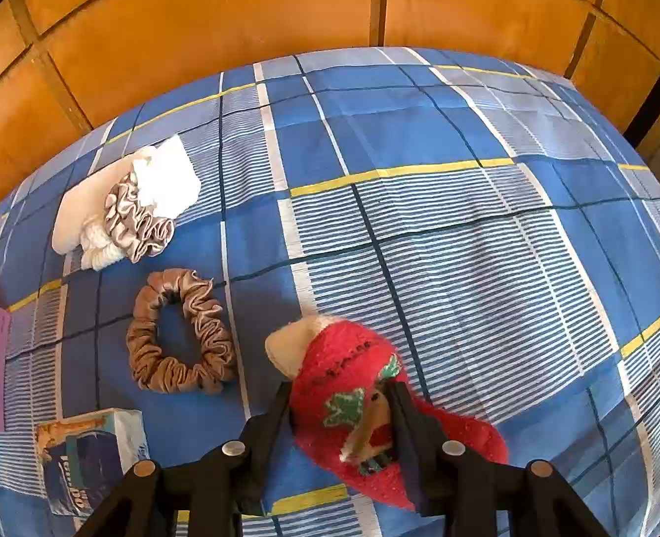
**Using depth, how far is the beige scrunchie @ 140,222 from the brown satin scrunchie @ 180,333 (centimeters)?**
They're about 6.4 cm apart.

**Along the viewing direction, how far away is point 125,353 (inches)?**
It's 5.4 in away.

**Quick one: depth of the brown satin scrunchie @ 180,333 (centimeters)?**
Somewhere near 14.0 cm.

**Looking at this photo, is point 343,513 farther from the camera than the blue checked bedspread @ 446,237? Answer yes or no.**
No.

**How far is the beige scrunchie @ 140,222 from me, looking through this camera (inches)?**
The depth is 5.5 in.

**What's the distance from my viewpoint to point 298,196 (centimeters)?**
Its depth is about 17.6 cm.

